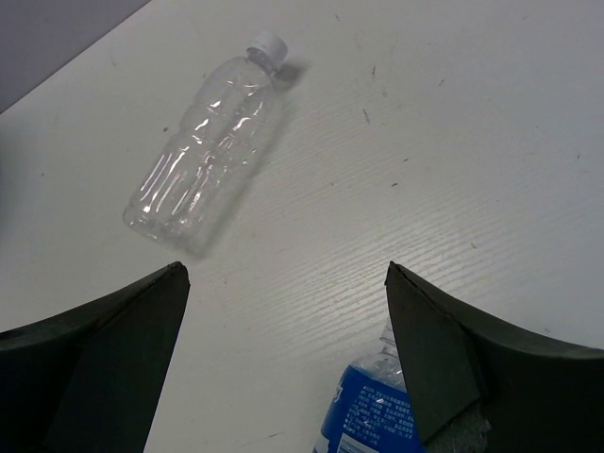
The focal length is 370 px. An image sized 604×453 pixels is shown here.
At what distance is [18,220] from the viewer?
47.9cm

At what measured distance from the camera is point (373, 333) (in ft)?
0.865

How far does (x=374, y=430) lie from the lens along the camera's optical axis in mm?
190

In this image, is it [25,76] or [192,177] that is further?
[25,76]

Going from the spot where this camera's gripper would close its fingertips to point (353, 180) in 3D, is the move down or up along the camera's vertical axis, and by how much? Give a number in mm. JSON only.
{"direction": "up", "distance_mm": 59}

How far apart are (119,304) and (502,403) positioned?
0.299 feet

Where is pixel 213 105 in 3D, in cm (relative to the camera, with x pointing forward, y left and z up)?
(32.1, 7.7, 11.0)

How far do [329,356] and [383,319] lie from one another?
0.159 ft

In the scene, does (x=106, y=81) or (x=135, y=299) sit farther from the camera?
(x=106, y=81)

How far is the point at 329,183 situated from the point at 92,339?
9.75 inches

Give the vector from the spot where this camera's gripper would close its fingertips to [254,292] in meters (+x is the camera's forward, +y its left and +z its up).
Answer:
(0.162, 0.034, -0.034)

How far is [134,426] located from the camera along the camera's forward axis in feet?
0.337

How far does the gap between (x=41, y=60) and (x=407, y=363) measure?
640 mm

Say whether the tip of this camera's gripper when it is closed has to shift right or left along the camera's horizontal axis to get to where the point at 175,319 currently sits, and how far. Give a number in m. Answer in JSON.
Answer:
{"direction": "left", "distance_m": 0.040}

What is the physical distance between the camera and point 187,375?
12.44 inches

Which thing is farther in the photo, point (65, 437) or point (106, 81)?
point (106, 81)

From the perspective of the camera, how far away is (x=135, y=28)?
48.6 centimetres

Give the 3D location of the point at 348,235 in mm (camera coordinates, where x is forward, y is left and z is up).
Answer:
(291, -36, -3)

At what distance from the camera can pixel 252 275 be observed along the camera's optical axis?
1.038ft

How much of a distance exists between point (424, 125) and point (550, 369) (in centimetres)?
26.6

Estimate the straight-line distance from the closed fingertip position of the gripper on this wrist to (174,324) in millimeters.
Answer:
46

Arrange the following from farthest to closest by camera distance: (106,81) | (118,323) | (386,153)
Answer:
(106,81) > (386,153) > (118,323)

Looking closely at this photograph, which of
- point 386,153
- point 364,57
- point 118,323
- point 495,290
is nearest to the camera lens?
point 118,323

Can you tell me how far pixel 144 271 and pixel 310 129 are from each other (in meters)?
0.213

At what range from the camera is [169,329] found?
129 millimetres

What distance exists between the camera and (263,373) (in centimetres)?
28.9

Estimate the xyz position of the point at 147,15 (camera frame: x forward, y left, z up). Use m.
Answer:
(0.483, 0.204, 0.286)
